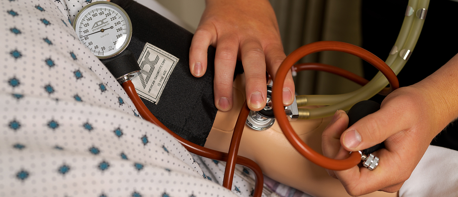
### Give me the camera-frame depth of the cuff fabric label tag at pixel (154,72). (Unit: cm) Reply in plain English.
The cuff fabric label tag at pixel (154,72) sits 29.2 cm from the camera.

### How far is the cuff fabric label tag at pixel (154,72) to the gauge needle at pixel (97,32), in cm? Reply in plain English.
The Euclidean distance from the cuff fabric label tag at pixel (154,72) to the gauge needle at pixel (97,32) measures 6.1 cm.

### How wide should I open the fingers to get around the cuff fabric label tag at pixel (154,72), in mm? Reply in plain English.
A gripper closing on the cuff fabric label tag at pixel (154,72) needs an opening of about 29 mm.

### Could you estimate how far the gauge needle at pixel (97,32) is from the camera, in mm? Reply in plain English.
From the viewpoint of this photo, the gauge needle at pixel (97,32) is 280 mm away.

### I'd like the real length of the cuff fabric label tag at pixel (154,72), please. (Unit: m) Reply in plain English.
The true length of the cuff fabric label tag at pixel (154,72), not its pixel size, is 0.050 m.

